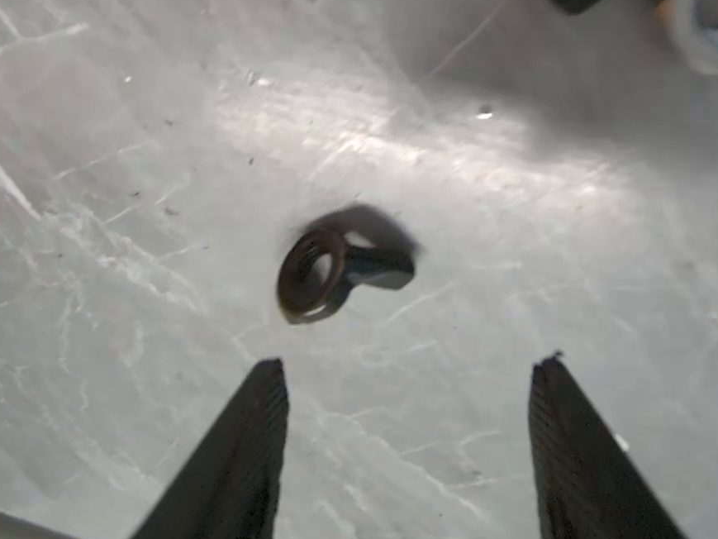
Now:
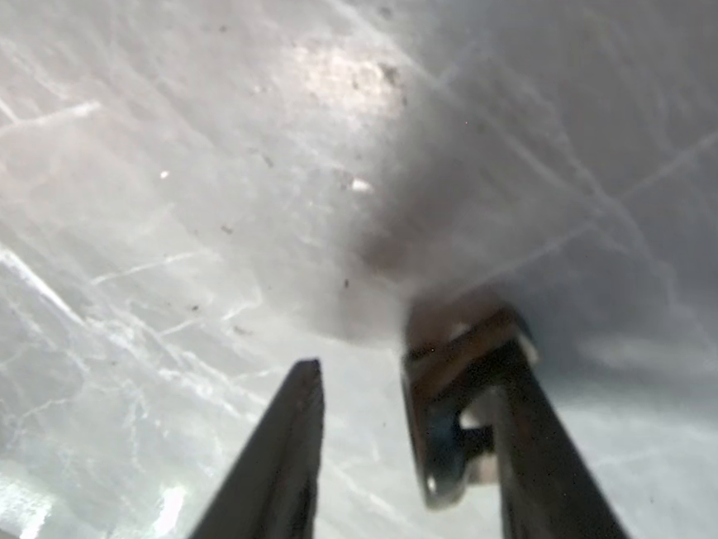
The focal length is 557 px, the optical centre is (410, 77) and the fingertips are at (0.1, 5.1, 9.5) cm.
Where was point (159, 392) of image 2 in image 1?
[95, 281]
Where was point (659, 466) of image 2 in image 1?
[456, 296]
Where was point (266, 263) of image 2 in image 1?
[195, 149]
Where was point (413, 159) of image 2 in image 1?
[297, 61]
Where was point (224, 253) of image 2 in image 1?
[164, 143]
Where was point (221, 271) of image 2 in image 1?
[160, 159]
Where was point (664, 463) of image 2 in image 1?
[459, 293]
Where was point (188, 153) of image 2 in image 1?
[148, 61]
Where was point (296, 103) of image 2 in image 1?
[226, 23]
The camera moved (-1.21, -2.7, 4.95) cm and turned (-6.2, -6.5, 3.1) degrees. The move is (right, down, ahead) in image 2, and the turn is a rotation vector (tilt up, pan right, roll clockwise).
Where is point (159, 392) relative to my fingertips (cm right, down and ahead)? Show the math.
Same point in image 1: (95, 281)
Lens distortion: small
With the camera's turn undone = (95, 281) rotated by (6.2, 6.5, -3.1) degrees = (191, 220)
Disparity in y = 220 − 392 = -172 px
Pixels from centre = 220 − 77 = 143 px
Depth = (focal length × move down − pixels from centre × move ahead) ÷ disparity = (557 × (-2.7) − 143 × 4.95) ÷ (-172) = (-1503.9 − 707.85) ÷ (-172) = -2211.75 ÷ (-172) = 12.9 cm
Right of the camera ≈ -5.8 cm
Down from the camera ≈ 6.9 cm
From the fingertips = (right, down, depth) − fingertips = (-5.8, 6.9, 12.9) − (0.1, 5.1, 9.5) = (-5.9, 1.8, 3.4) cm
Between the fingers? no
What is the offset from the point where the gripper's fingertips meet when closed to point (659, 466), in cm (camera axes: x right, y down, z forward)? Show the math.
Same point in image 1: (456, 296)
Lens distortion: small
With the camera's turn undone = (456, 296) rotated by (6.2, 6.5, -3.1) degrees = (528, 228)
Disparity in y = 228 − 466 = -238 px
Pixels from centre = 228 − 77 = 151 px
Depth = (focal length × move down − pixels from centre × move ahead) ÷ disparity = (557 × (-2.7) − 151 × 4.95) ÷ (-238) = (-1503.9 − 747.45) ÷ (-238) = -2251.35 ÷ (-238) = 9.5 cm
Right of the camera ≈ 4.2 cm
Down from the camera ≈ 6.2 cm
From the fingertips = (right, down, depth) − fingertips = (4.2, 6.2, 9.5) − (0.1, 5.1, 9.5) = (4.1, 1.1, 0.0) cm
Between the fingers? maybe
